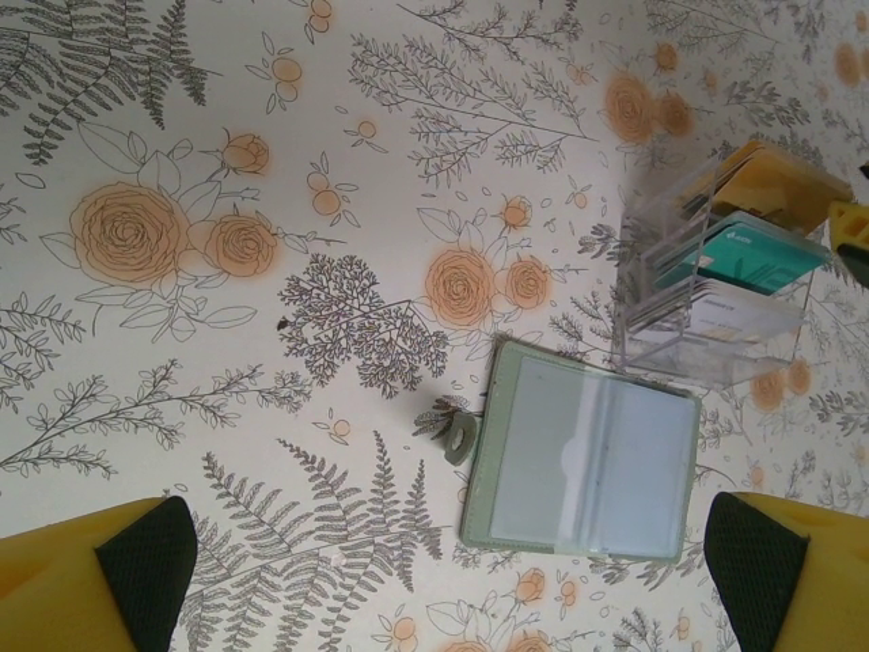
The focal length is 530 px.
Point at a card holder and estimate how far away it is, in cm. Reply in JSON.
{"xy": [584, 454], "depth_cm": 29.6}
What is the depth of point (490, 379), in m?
0.27
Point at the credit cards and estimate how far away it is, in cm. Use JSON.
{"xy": [740, 258], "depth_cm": 28.7}
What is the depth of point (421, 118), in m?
0.27
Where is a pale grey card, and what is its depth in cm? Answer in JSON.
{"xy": [727, 319], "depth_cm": 29.8}
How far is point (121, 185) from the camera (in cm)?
20.4
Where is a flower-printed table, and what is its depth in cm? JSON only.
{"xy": [202, 408], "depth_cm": 21.3}
